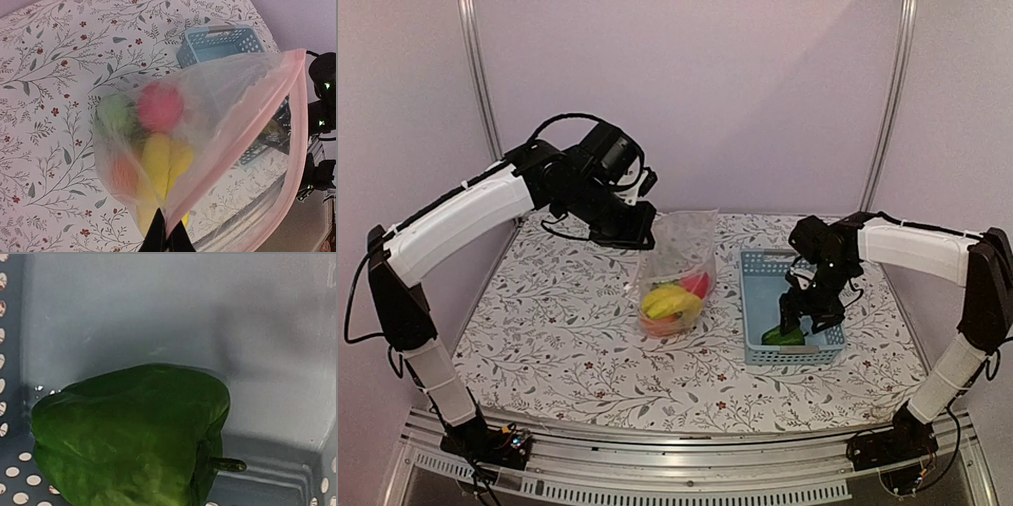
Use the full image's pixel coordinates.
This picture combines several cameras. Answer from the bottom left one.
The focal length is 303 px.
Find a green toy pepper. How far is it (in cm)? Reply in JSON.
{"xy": [136, 444], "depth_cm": 11.3}
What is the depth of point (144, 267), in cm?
14.1
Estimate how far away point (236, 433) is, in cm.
16.4
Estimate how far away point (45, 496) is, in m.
0.14
